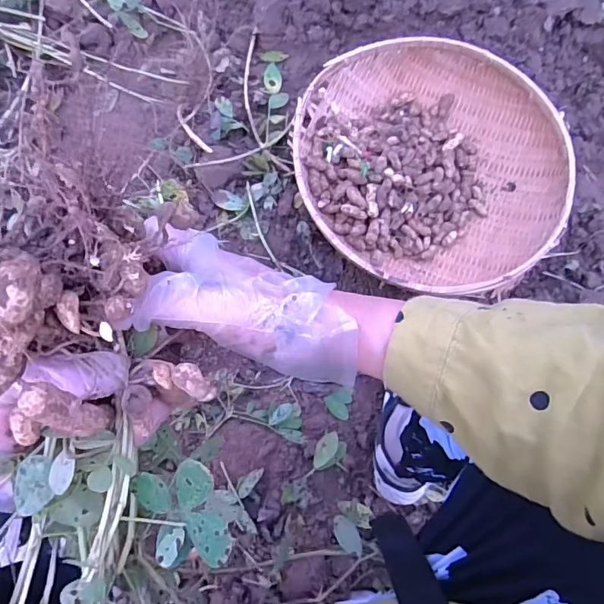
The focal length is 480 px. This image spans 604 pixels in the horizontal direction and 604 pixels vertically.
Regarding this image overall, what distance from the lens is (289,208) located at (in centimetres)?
75.9

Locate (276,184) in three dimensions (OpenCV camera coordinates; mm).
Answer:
(-40, -187, 755)

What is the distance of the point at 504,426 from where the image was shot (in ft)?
0.72

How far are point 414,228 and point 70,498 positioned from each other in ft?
1.92

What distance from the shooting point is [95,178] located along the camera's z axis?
72.9 cm

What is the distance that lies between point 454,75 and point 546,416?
662 mm

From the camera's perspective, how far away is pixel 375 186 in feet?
2.26

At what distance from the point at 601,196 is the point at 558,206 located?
275mm

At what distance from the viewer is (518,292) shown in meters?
0.79

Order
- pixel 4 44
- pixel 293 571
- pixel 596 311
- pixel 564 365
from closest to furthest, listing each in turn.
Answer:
pixel 564 365
pixel 596 311
pixel 293 571
pixel 4 44

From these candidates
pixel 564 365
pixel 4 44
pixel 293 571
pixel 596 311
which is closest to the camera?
pixel 564 365

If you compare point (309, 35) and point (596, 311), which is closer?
point (596, 311)

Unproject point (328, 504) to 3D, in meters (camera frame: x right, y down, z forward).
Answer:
(0.037, 0.278, 0.655)

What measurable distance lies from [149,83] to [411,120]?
1.398 feet

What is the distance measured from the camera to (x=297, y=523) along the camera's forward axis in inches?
24.78

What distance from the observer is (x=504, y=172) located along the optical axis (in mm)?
738

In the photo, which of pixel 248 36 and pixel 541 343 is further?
pixel 248 36

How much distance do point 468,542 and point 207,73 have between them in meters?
0.73

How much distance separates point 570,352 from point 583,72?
2.932ft

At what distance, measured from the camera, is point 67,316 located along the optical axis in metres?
0.20

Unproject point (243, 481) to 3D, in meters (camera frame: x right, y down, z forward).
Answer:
(-0.079, 0.241, 0.640)

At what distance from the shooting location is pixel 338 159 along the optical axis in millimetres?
697

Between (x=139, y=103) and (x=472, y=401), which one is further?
(x=139, y=103)
